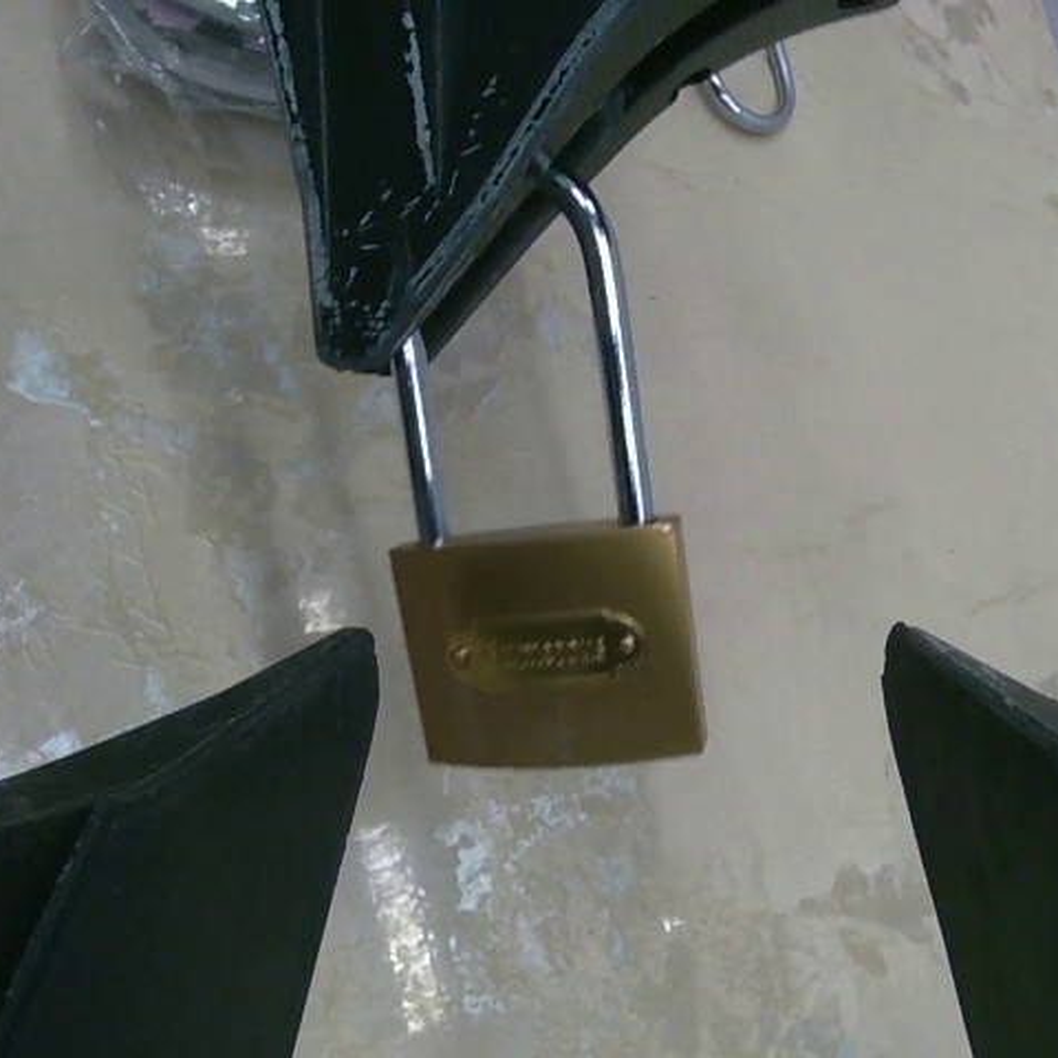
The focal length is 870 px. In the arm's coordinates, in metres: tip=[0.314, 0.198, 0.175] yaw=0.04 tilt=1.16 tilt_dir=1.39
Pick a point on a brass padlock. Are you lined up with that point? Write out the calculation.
Brass padlock: at (554, 651)
Going straight down, the gripper lands at: (606, 652)
Error right in the picture ≈ -0.007 m
Error up in the picture ≈ 0.000 m
Picture right, in the arm's axes = (cos(yaw), sin(yaw)) = (cos(0.04), sin(0.04)) = (0.999, 0.040)
Picture up, in the arm's axes = (-sin(yaw), cos(yaw)) = (-0.040, 0.999)
Move = error right · picture right + error up · picture up = -0.007 · (0.999, 0.040) + 0.000 · (-0.040, 0.999) = (-0.007, 0.000) m
New position = tip + move = (0.314, 0.198) + (-0.007, 0.000) = (0.307, 0.198) m
Length of the move = √((-0.007)² + 0.000²) = 0.007 m
Lined up (within 0.02 m)? 0.007 < 0.02, so yes
